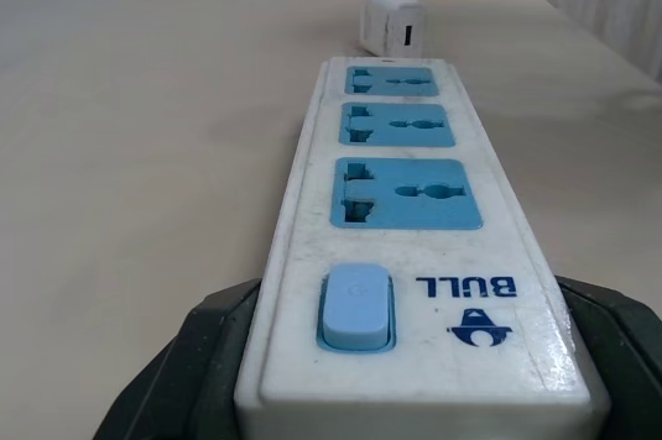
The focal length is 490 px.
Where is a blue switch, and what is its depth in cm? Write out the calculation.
Location: (359, 299)
Opposite edges: (322, 307), (391, 307)
Size in the image = 391 - 322 = 69 px
Actual size ≈ 1.2 cm
Depth = focal length * actual size / size in the image = 490 * 1.2 / 69 = 8.5 cm
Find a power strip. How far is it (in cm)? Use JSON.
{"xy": [416, 362], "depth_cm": 7.7}
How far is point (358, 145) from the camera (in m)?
0.14
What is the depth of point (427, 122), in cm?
15.2
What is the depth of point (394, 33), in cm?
28.6
